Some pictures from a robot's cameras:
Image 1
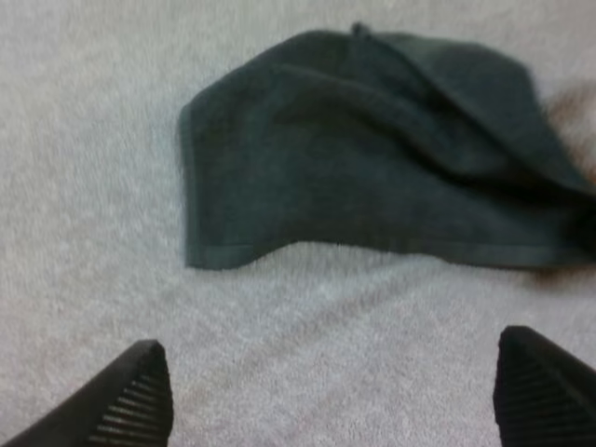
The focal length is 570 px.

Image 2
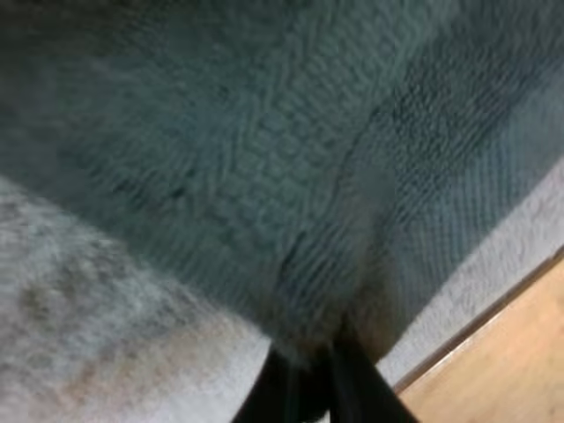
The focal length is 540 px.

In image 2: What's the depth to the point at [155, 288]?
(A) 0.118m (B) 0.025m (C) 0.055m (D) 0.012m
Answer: A
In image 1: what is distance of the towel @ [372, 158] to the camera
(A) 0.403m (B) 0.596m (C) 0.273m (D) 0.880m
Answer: A
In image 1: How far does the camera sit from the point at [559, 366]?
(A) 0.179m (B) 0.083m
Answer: B
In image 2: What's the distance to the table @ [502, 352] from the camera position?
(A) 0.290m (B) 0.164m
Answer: B
